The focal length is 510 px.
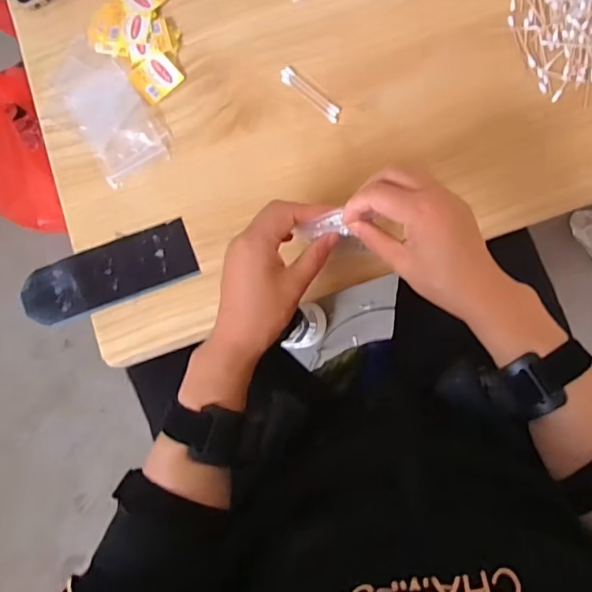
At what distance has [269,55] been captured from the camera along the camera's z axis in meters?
0.48

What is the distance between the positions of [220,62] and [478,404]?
39.4 centimetres

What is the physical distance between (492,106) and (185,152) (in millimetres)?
304

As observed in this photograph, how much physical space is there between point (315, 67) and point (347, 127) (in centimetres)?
7.0

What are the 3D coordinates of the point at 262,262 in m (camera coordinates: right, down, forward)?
(-0.023, -0.026, 0.362)

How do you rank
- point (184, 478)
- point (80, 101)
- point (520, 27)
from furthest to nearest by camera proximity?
point (80, 101) → point (520, 27) → point (184, 478)

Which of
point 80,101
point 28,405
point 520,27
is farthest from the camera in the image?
point 28,405

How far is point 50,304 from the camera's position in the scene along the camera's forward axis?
1.682 feet

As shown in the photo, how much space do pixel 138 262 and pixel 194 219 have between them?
68mm

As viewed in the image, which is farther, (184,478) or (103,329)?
(103,329)

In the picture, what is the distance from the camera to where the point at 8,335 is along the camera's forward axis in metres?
1.05

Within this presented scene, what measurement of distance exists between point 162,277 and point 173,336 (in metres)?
0.06

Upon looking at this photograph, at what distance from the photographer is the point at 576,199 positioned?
457 mm

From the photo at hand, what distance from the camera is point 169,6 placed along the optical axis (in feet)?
1.63

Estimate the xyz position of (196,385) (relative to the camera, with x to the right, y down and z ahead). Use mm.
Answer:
(-67, 58, 362)

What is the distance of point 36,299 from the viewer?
51.1 cm

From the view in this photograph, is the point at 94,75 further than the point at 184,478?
Yes

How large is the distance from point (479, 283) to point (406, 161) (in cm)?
17.8

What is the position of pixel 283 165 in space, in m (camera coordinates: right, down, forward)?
(-0.012, -0.129, 0.481)

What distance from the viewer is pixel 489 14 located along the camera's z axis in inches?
18.08

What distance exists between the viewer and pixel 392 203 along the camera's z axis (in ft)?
1.12

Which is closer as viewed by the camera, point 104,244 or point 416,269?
point 416,269

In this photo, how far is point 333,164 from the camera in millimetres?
475
